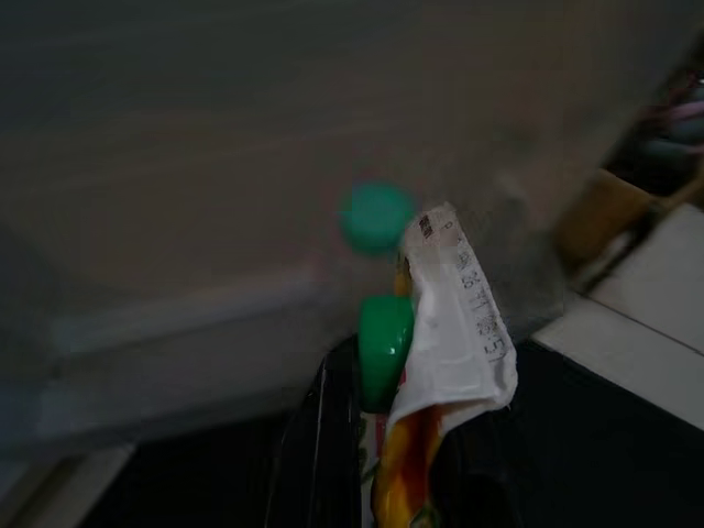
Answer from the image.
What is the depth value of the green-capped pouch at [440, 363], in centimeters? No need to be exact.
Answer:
7
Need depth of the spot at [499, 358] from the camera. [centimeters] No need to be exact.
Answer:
7
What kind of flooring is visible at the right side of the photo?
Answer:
Pale floor tiles
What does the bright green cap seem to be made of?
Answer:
Plastic
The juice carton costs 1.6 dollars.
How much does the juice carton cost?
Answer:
1.6 dollars
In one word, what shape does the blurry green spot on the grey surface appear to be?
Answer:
Round
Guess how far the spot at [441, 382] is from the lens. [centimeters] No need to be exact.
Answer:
7
